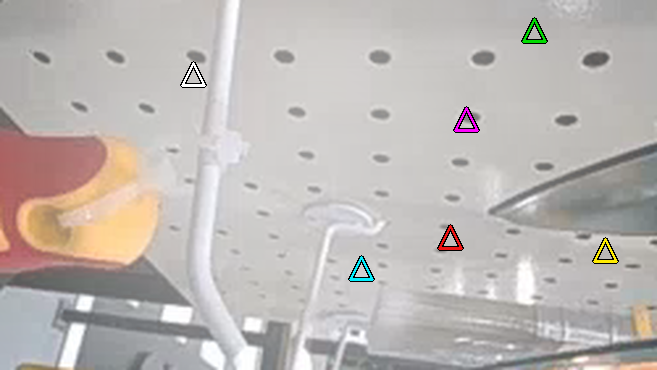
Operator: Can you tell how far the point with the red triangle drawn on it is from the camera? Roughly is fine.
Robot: It's 11 inches away.
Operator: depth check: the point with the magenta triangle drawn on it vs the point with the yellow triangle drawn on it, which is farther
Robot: Farther: the point with the yellow triangle drawn on it
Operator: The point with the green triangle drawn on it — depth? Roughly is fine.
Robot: Roughly 6 inches from the viewpoint.
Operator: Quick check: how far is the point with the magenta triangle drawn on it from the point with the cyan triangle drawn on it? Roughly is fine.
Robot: They're about 6 inches apart.
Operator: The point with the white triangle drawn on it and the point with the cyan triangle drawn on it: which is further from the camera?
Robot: Farther: the point with the cyan triangle drawn on it
